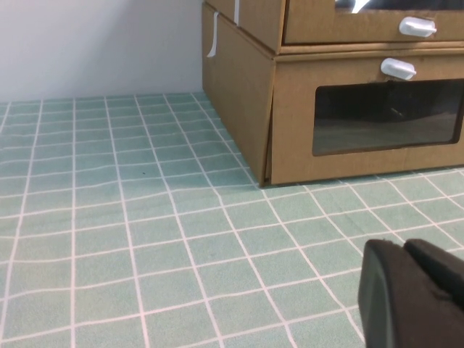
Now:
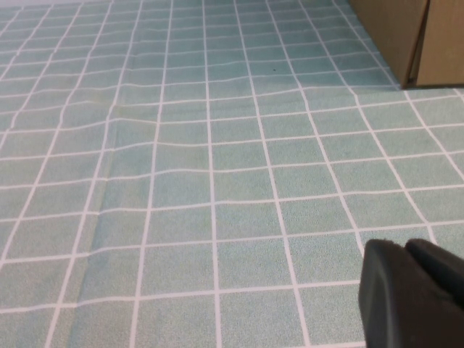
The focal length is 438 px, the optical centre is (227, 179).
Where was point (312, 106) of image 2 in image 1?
[180, 209]
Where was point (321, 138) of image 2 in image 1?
[188, 241]
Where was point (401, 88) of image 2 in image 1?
[259, 186]
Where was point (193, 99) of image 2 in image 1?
[58, 208]
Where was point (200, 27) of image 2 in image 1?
[70, 131]
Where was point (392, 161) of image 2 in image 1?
[253, 259]
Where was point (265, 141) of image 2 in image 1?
[133, 248]
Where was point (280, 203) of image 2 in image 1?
[146, 317]
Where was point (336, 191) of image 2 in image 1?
[201, 297]
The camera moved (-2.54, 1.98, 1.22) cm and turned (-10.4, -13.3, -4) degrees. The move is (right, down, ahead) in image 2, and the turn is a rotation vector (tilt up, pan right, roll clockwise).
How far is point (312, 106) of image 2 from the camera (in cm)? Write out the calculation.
Match in image 1: (180, 209)
Lens distortion: small
Corrected for the turn = (180, 209) rotated by (10.4, 13.3, 4) degrees = (283, 129)
Shift in x = 283 - 312 = -29 px
Pixels from centre = 283 - 227 = 56 px
Depth = (focal length * move right - pixels from centre * move ahead) / shift = (438 * (-2.54) - 56 * 1.22) / (-29) = (-1112.52 - 68.32) / (-29) = -1180.84 / (-29) = 40.7 cm
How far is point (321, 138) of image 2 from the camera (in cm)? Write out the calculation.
Match in image 1: (188, 241)
Lens distortion: small
Corrected for the turn = (188, 241) rotated by (10.4, 13.3, 4) degrees = (289, 162)
Shift in x = 289 - 321 = -32 px
Pixels from centre = 289 - 227 = 62 px
Depth = (focal length * move right - pixels from centre * move ahead) / shift = (438 * (-2.54) - 62 * 1.22) / (-32) = (-1112.52 - 75.64) / (-32) = -1188.16 / (-32) = 37.1 cm
